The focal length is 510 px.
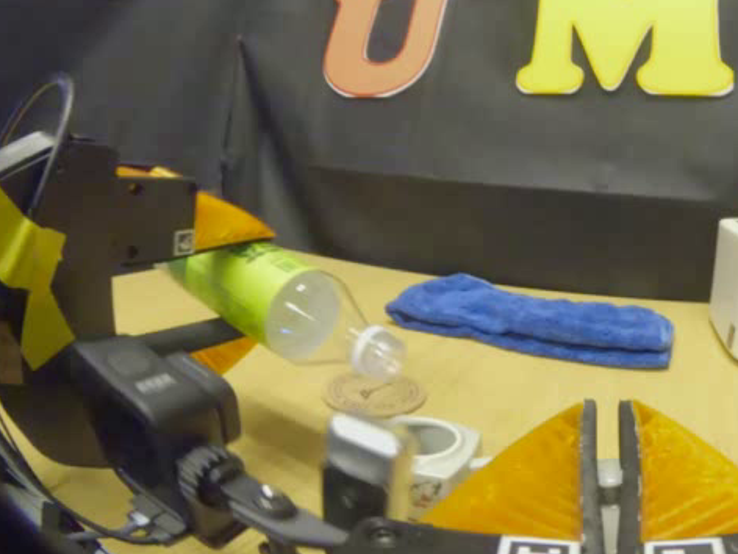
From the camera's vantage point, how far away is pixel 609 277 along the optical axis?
680 millimetres

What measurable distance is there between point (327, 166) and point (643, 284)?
652 millimetres

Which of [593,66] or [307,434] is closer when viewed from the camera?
[307,434]

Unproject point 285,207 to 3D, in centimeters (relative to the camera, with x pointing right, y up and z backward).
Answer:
(-19.2, 16.0, -110.0)

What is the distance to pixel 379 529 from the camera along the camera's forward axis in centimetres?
8.6

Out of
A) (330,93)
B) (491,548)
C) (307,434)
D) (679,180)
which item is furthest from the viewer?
(330,93)

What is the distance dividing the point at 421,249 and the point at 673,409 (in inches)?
22.33

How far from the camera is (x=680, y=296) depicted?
0.617 m

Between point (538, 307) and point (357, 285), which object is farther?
point (357, 285)

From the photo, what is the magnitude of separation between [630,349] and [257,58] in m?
1.099

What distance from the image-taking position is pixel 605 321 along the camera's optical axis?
1.719 feet

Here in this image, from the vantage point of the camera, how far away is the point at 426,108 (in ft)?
2.729

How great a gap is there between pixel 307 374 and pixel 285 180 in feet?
2.255

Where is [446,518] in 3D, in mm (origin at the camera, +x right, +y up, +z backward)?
(9, -57, -94)

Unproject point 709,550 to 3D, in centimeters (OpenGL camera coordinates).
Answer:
(4.6, -5.6, -5.9)

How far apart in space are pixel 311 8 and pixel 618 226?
888mm

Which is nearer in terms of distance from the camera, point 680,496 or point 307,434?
point 680,496

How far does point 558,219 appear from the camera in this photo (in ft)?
2.312

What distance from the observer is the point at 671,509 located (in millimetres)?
79

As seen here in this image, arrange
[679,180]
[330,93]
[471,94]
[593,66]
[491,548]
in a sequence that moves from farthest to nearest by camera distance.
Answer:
[330,93], [471,94], [593,66], [679,180], [491,548]

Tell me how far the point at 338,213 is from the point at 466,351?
20.64 inches

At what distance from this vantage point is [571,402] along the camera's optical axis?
415 millimetres

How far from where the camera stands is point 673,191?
58.3 centimetres
